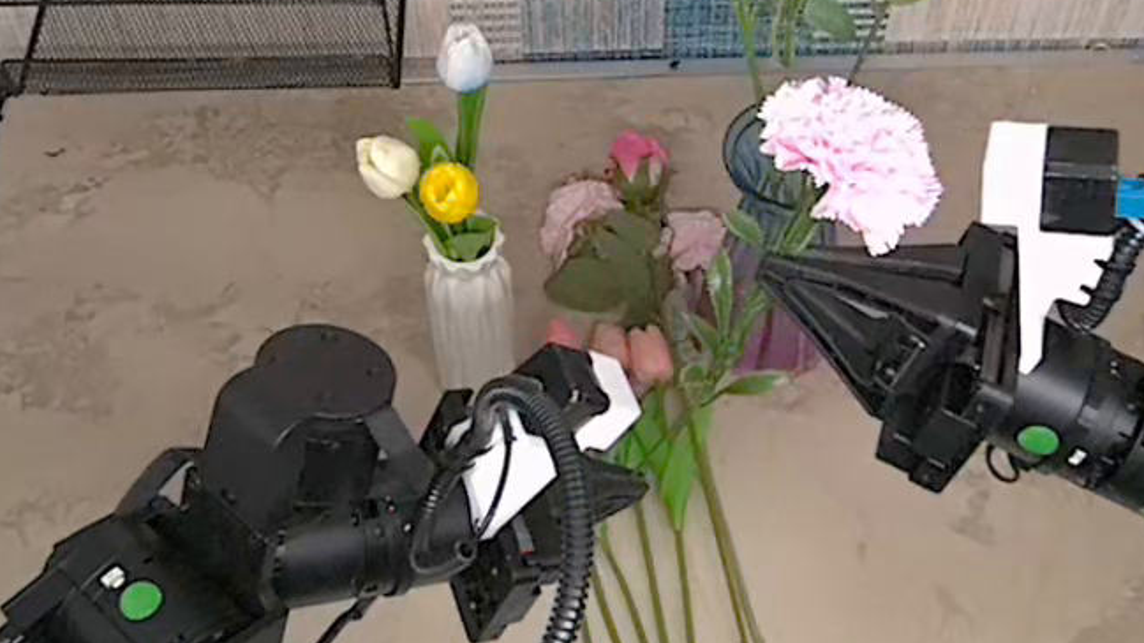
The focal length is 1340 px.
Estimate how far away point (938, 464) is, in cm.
52.0
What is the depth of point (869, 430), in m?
1.01
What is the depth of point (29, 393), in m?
1.02
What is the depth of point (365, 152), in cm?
77.4
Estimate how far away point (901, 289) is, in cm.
52.7
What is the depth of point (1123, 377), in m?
0.53
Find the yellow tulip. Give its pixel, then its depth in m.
(450, 192), 0.737 m
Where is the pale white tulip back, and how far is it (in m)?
(466, 64), 0.814 m
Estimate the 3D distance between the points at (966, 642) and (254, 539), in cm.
56.7
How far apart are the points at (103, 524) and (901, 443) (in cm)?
32.3
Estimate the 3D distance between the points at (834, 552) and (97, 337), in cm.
58.8
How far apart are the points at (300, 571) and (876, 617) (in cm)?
49.4
